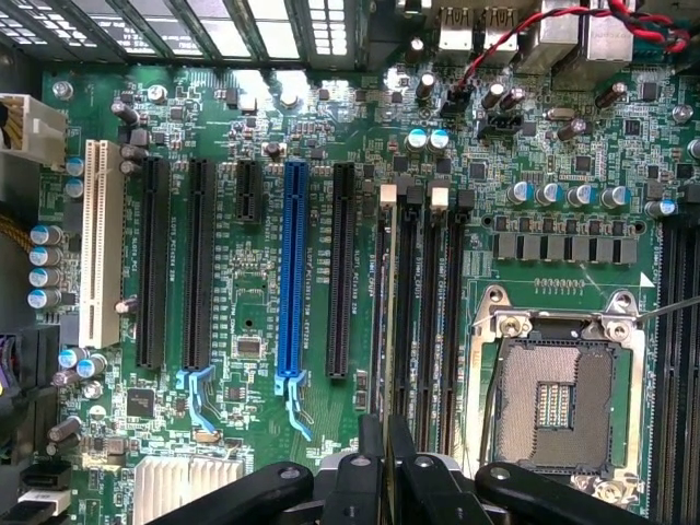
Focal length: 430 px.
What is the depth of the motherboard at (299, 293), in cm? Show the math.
Actual size ≈ 27.0 cm
Endpoints: (33, 295), (657, 291)
Size in the image = √((657 − 33)² + (295 − 291)²) = 624 px
Depth = focal length × actual size ÷ size in the image = 430 × 27.0 ÷ 624 = 18.6 cm
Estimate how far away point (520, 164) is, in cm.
18.7
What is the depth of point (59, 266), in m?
0.188
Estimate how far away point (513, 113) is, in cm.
18.5
